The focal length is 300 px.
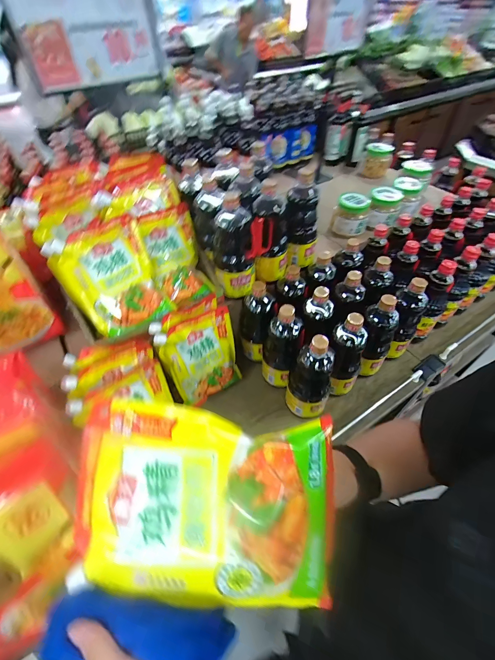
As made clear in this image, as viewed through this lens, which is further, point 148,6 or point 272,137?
point 272,137

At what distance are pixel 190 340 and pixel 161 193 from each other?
1.180ft

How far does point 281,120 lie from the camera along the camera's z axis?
3.825ft

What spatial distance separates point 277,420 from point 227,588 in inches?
20.72

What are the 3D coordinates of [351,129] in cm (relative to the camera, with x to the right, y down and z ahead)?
(44.3, -85.8, 126.1)

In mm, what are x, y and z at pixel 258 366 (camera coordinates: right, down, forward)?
(33, 109, 869)

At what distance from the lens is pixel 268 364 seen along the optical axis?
74.5 cm

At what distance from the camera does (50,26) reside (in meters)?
0.592

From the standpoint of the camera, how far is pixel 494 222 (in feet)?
3.382

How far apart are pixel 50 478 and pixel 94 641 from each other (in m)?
0.253

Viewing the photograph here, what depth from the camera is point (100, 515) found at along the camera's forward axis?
28.2 cm

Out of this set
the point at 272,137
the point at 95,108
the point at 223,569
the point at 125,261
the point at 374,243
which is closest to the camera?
the point at 223,569

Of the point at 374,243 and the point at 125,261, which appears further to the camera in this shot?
the point at 374,243

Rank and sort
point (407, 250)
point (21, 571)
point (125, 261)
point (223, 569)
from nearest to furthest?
point (223, 569) → point (21, 571) → point (125, 261) → point (407, 250)

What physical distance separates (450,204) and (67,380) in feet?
4.081

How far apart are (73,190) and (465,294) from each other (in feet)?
3.540

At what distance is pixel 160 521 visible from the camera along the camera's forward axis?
0.273 metres

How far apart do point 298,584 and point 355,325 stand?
1.554ft

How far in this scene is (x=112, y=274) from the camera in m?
0.626

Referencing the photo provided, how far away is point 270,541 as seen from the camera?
26.8cm

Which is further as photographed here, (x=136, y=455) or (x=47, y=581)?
(x=47, y=581)

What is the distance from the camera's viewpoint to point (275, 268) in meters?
0.778

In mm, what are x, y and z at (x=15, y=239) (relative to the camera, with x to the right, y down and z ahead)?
(-551, -214, 700)
